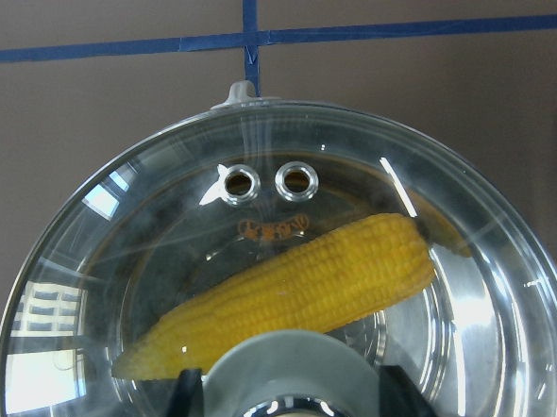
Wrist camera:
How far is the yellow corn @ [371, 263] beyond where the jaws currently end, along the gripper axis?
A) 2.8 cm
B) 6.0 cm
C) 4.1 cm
B)
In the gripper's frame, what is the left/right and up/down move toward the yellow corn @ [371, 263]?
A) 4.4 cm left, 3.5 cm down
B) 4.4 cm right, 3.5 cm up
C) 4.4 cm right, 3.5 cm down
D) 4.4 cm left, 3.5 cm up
B)
